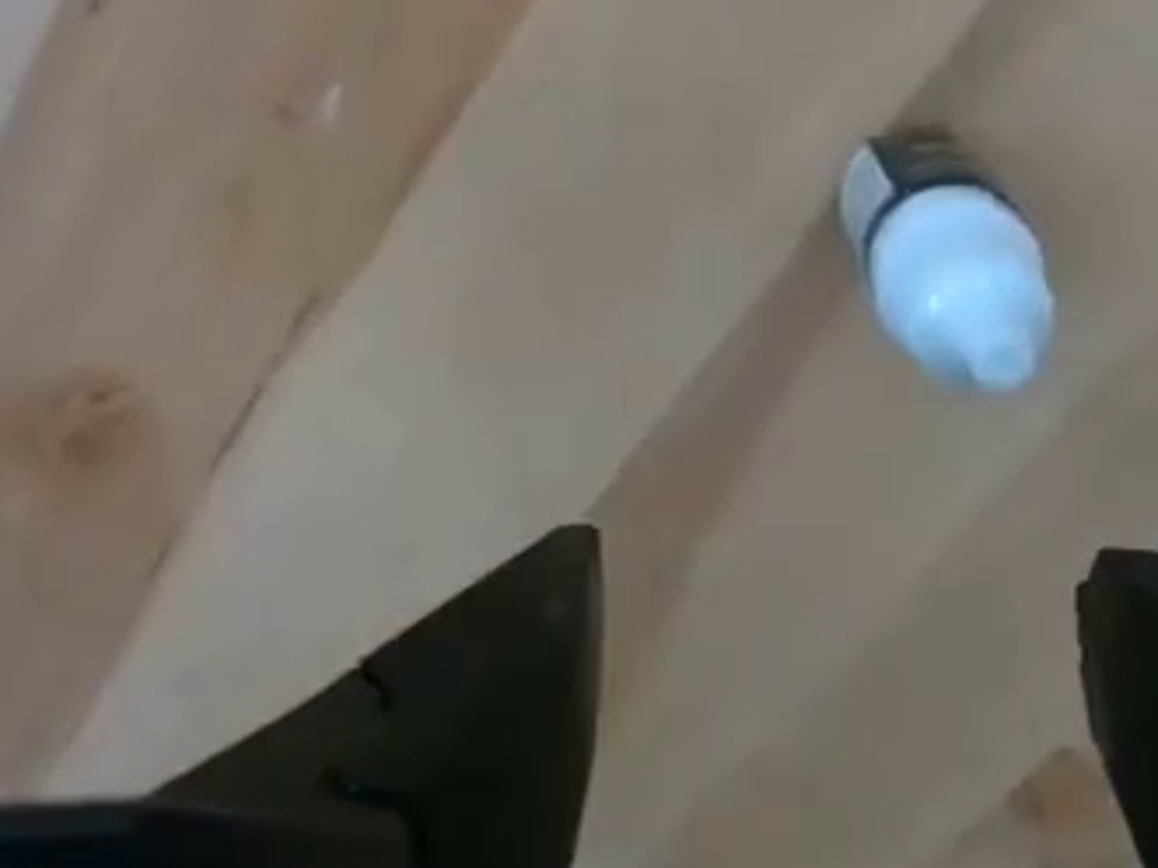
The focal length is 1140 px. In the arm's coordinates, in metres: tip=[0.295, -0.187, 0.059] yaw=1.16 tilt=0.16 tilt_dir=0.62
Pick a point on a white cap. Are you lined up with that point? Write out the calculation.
White cap: pixel (949, 285)
Going straight down, the gripper lands at: (774, 369)
Error right in the picture ≈ 0.010 m
Error up in the picture ≈ 0.026 m
Picture right, in the arm's axes = (cos(yaw), sin(yaw)) = (cos(1.16), sin(1.16)) = (0.399, 0.917)
Picture up, in the arm's axes = (-sin(yaw), cos(yaw)) = (-0.917, 0.399)
Move = error right × picture right + error up × picture up = 0.010 × (0.399, 0.917) + 0.026 × (-0.917, 0.399) = (-0.020, 0.020) m
Goal = tip + move = (0.295, -0.187) + (-0.020, 0.020) = (0.275, -0.167) m
Length of the move = √((-0.020)² + 0.020²) = 0.028 m
Lined up (within 0.02 m)? 0.028 ≥ 0.02, so no
